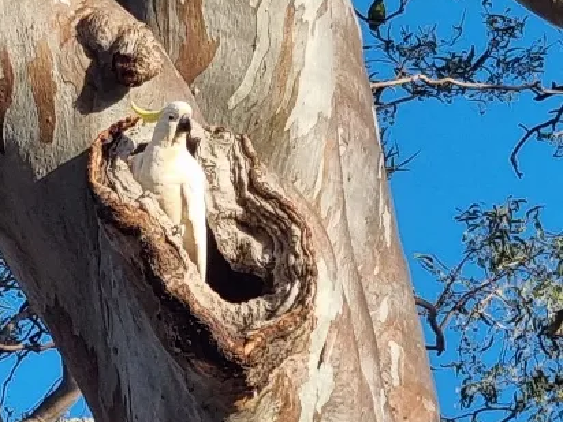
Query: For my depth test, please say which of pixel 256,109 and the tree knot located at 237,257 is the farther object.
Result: pixel 256,109
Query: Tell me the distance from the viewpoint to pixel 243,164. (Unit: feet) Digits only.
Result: 16.4
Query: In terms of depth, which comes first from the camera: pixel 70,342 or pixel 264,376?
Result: pixel 264,376
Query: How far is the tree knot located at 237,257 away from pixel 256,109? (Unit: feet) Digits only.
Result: 3.6
